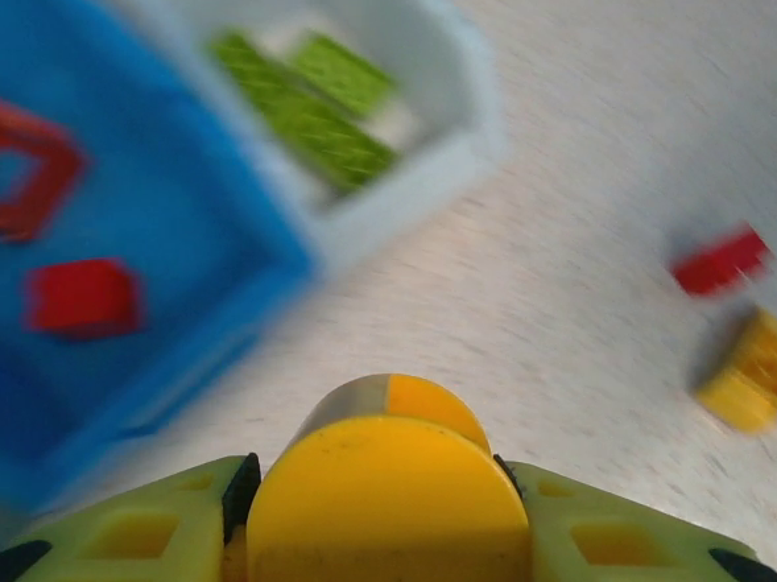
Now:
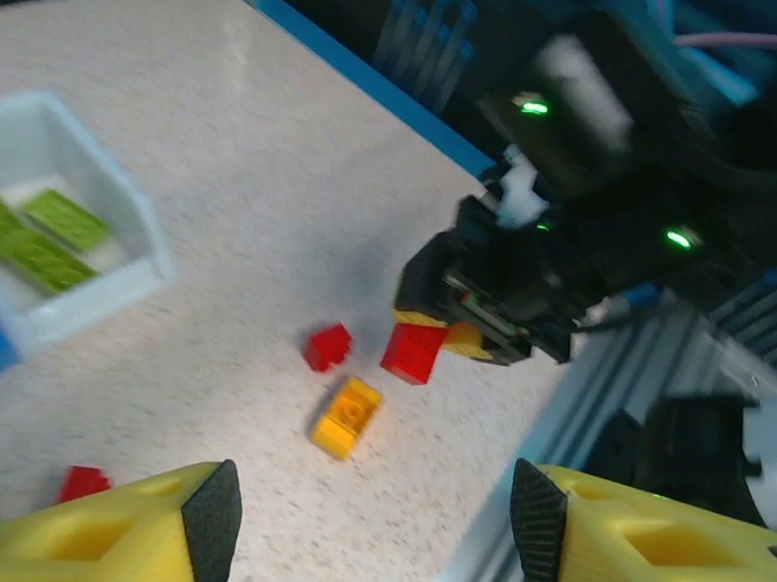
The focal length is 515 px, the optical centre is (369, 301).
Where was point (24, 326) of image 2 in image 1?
[324, 237]
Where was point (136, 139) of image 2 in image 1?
out of view
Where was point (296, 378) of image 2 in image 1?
[663, 304]
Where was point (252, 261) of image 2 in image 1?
[586, 125]
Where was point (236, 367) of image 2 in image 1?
[581, 287]
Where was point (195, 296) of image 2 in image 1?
[514, 181]
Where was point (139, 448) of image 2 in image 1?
[469, 397]
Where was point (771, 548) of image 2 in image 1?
on the gripper
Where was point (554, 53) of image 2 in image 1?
moved
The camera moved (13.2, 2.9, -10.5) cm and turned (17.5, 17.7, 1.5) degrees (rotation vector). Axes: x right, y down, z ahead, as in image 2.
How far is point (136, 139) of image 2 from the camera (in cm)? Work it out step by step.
In image 1: out of view, so can't triangulate
Estimated depth: about 50.7 cm
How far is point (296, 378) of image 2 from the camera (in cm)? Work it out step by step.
In image 1: (663, 304)
Lens distortion: small
With the camera's turn undone = (663, 304) rotated by (-17.5, -17.7, -1.5) degrees = (488, 453)
Shift in x = 488 - 296 = 192 px
Pixels from centre = 488 - 369 = 119 px
Depth = (focal length * move right - pixels from centre * move ahead) / shift = (515 * 13.2 - 119 * (-10.5)) / 192 = (6798 - (-1249.5)) / 192 = 8047.5 / 192 = 41.9 cm
